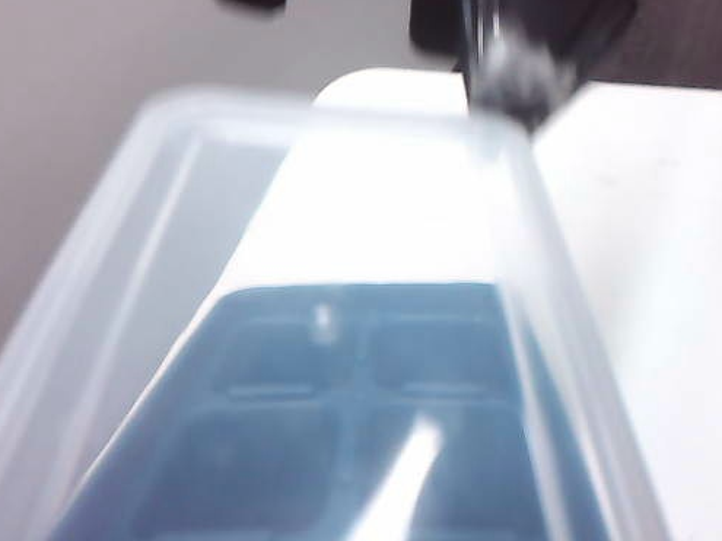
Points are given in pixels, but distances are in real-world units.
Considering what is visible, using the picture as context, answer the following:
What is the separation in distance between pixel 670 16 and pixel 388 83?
1.485 metres

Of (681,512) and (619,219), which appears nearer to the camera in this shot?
(681,512)

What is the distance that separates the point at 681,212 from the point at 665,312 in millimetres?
83

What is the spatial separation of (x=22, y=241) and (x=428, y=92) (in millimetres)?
462

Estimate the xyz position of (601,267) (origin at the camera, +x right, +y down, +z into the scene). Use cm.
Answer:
(15.0, -0.2, 40.3)

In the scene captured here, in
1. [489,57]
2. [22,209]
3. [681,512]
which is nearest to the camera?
[489,57]

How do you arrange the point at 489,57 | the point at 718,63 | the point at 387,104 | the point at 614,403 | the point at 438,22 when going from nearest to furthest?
the point at 489,57, the point at 438,22, the point at 614,403, the point at 387,104, the point at 718,63

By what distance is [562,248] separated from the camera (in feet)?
1.393

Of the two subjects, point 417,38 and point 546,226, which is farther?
point 546,226

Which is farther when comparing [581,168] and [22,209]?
[22,209]

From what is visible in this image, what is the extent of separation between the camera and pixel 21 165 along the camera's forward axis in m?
0.714

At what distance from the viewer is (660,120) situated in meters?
0.475

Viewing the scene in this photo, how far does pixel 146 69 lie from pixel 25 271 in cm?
27.5

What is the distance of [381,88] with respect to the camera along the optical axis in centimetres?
58.3

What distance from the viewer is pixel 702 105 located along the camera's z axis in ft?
1.553

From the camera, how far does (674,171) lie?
1.441 feet

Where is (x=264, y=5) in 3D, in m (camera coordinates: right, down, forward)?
(-0.030, -0.083, 0.209)

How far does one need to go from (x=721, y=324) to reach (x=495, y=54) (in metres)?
0.293

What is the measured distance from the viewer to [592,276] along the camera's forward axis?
39.9cm

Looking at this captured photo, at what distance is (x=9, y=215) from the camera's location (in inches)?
28.16

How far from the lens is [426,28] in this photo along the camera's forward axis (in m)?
0.197

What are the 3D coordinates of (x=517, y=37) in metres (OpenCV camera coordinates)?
(0.032, -0.048, 0.135)

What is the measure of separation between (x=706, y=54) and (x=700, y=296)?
149.0 cm
